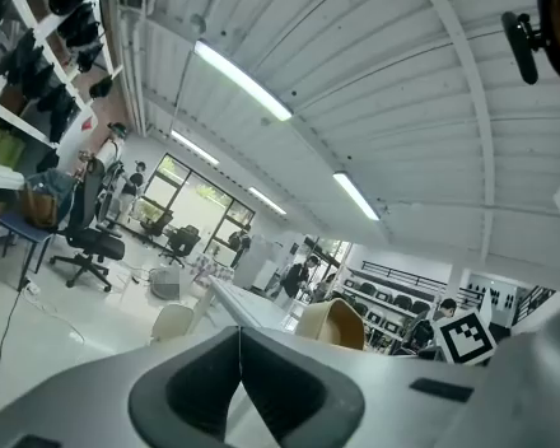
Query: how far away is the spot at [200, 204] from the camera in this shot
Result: 16.7 feet
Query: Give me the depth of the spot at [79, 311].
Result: 2.9 feet
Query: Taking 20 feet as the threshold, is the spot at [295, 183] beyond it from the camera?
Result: no
